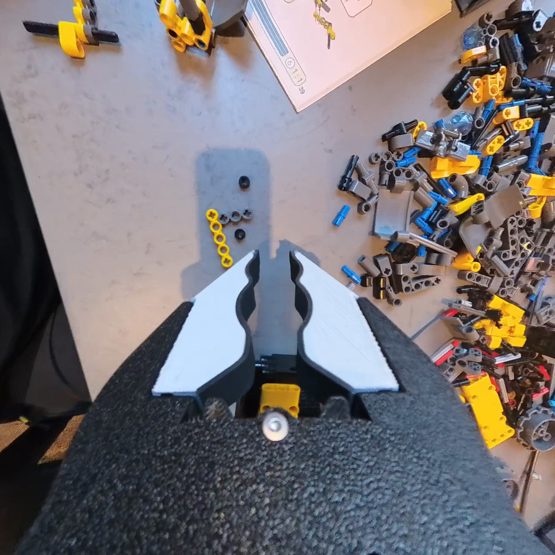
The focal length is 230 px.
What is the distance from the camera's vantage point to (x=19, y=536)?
20.6 centimetres

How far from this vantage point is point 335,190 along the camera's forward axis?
165 millimetres

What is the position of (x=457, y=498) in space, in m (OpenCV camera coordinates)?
(0.032, 0.040, 0.042)

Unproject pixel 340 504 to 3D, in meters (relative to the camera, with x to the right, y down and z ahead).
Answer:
(0.011, 0.040, 0.041)

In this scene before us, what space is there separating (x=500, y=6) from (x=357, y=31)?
0.105m

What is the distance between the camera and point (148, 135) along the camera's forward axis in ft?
0.484

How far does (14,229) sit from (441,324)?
0.366 meters

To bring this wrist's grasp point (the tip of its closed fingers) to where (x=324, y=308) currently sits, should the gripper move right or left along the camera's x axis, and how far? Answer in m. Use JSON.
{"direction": "right", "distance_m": 0.019}

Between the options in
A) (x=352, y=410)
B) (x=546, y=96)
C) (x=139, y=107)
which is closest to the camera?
(x=352, y=410)

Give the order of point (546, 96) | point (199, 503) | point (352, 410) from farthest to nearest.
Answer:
point (546, 96) > point (352, 410) > point (199, 503)

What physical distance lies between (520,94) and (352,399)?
0.242 meters

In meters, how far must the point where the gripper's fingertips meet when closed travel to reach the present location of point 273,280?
0.023

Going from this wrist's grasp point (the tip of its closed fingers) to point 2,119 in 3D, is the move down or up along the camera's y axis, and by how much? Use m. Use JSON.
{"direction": "up", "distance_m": 0.130}

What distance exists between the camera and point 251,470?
45mm

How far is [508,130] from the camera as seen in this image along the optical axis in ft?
0.547

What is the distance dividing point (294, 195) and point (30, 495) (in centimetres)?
34.2

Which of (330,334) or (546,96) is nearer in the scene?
(330,334)

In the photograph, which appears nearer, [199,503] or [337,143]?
[199,503]

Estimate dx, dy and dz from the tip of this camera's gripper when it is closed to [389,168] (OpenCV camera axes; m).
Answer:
(0.079, -0.062, 0.010)

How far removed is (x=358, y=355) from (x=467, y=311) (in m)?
0.164

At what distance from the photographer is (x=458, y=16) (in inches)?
6.25

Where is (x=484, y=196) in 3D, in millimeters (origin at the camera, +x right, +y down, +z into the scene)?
(151, -59, 170)

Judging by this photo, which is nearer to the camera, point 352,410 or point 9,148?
point 352,410

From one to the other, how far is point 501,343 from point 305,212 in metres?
0.192

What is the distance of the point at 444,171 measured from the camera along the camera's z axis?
0.169 meters

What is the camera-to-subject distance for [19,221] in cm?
20.3

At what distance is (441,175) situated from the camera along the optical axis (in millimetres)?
169
